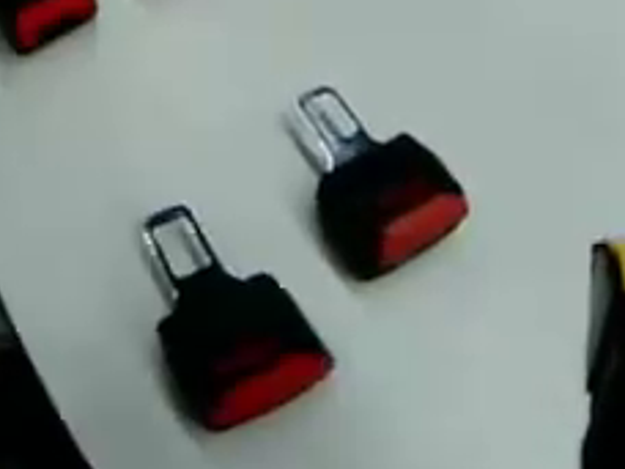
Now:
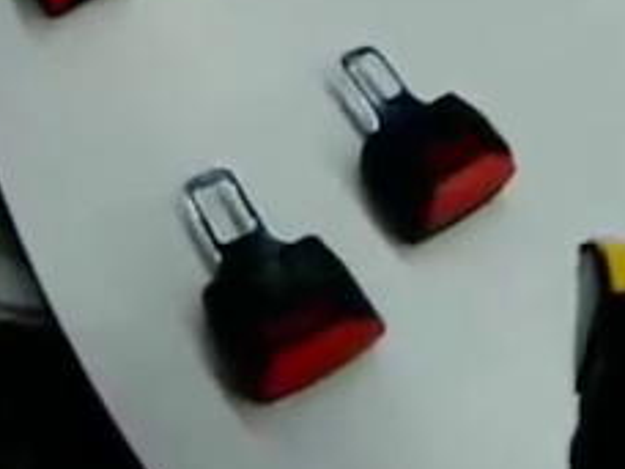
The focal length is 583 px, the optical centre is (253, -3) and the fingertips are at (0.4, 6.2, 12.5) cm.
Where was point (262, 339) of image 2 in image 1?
[215, 371]
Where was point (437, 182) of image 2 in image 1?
[389, 222]
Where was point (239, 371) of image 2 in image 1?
[194, 401]
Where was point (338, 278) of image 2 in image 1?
[289, 314]
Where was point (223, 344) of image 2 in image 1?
[179, 375]
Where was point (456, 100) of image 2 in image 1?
[410, 140]
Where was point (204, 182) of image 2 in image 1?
[163, 219]
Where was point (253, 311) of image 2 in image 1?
[207, 344]
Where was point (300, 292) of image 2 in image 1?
[252, 326]
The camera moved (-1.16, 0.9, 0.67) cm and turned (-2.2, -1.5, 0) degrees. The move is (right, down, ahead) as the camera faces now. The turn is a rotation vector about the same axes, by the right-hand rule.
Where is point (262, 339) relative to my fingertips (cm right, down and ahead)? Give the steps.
Same point in image 1: (215, 371)
Lens distortion: too large to triangulate
Depth ≈ 16.2 cm
Right of the camera ≈ 0.3 cm
Down from the camera ≈ 10.8 cm
From the fingertips = (right, down, depth) - fingertips = (0.3, 10.8, 16.2) - (0.4, 6.2, 12.5) = (-0.1, 4.6, 3.7) cm
Between the fingers? no
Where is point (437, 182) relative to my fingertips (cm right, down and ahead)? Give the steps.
Same point in image 1: (389, 222)
Lens distortion: too large to triangulate
Depth ≈ 19.9 cm
Right of the camera ≈ 6.7 cm
Down from the camera ≈ 6.8 cm
From the fingertips = (right, down, depth) - fingertips = (6.7, 6.8, 19.9) - (0.4, 6.2, 12.5) = (6.3, 0.6, 7.4) cm
Between the fingers? no
